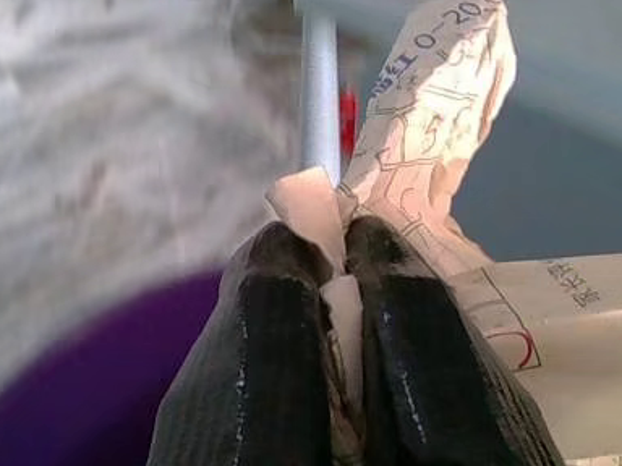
the point at 396,165 camera range:
4.4 inches
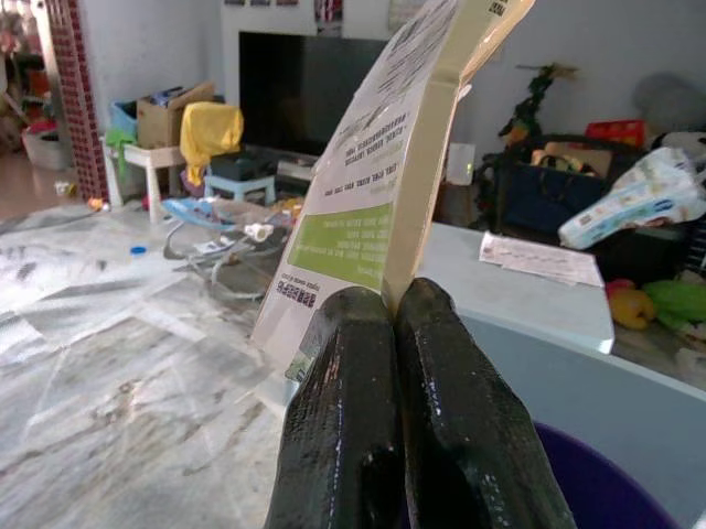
the point at 544,284 camera range:
41.6 inches
